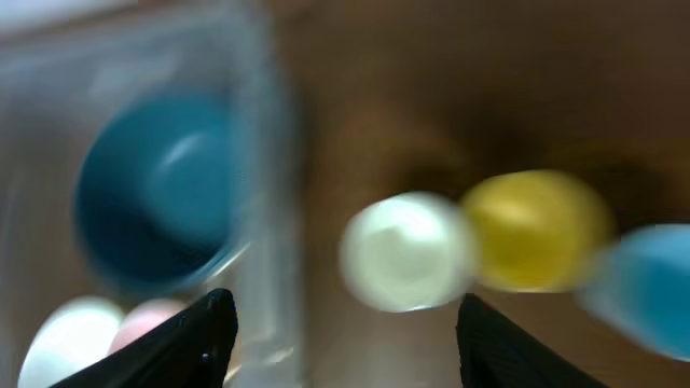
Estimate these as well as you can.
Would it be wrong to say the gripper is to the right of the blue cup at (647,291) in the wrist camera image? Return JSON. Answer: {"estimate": "yes"}
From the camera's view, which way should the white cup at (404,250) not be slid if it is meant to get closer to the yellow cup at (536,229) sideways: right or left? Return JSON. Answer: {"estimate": "left"}
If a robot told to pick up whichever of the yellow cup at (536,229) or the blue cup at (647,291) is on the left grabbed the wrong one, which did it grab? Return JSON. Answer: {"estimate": "the blue cup"}
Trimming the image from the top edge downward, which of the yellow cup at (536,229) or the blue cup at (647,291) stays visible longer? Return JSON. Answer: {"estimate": "the blue cup"}
